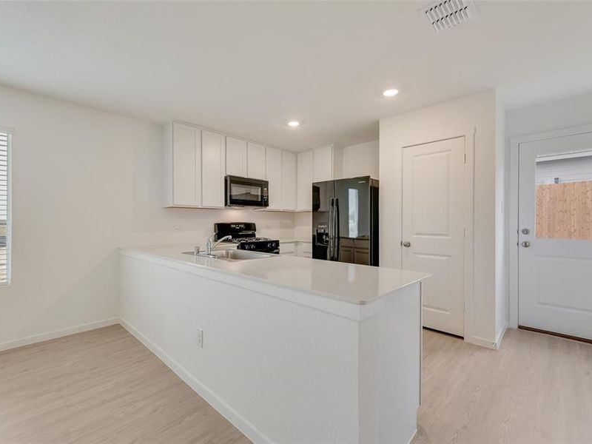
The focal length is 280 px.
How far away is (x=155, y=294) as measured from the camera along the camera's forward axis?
7.93 feet

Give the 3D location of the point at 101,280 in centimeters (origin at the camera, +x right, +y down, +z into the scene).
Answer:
(-216, 65, 298)

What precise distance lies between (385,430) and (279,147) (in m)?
4.02

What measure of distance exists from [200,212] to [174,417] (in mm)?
2662

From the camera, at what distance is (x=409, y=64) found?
2198 mm

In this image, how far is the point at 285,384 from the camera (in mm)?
1319

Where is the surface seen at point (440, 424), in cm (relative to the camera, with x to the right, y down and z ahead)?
(82, 115, 164)

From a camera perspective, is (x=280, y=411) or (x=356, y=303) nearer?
(x=356, y=303)

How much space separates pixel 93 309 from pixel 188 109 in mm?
2409

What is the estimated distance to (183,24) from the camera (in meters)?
1.68

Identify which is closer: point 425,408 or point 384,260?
point 425,408

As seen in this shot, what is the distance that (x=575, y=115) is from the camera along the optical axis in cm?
292

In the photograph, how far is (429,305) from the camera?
3050 mm

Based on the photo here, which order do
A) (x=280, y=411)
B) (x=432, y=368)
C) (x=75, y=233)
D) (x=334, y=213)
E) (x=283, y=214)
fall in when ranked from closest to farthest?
(x=280, y=411) < (x=432, y=368) < (x=75, y=233) < (x=334, y=213) < (x=283, y=214)

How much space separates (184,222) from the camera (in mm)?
3691

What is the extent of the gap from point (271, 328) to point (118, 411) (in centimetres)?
121

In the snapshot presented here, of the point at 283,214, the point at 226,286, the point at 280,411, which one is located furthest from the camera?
the point at 283,214

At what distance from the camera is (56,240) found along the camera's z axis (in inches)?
106

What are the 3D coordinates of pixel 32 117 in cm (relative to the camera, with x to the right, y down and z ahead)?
(-252, -100, 253)

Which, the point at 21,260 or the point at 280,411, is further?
the point at 21,260

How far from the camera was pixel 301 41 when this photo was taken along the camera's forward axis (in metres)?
1.87

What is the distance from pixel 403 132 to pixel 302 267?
2.24 m

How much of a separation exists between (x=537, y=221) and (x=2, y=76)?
522 cm
